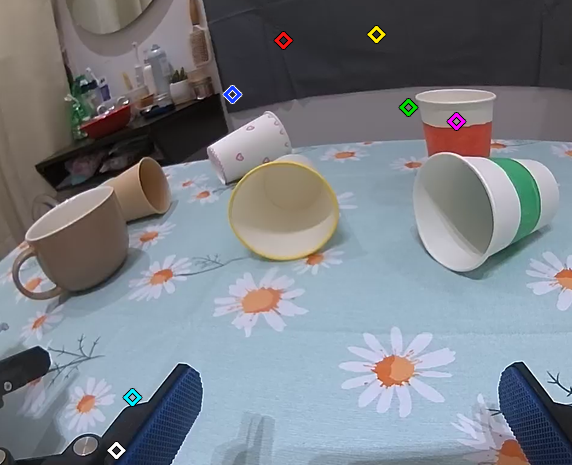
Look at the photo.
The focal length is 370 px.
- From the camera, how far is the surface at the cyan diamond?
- The camera is 0.186 meters from the surface at the cyan diamond.
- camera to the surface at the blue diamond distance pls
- Maybe 1.110 meters.
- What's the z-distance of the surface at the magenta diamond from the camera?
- Close to 0.271 meters.
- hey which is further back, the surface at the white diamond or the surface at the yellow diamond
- The surface at the yellow diamond lies farther out.
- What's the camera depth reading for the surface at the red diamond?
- About 0.965 meters from the camera.
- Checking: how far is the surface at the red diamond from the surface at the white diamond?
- 1.077 meters or so.
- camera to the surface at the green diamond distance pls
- That's 0.938 meters.
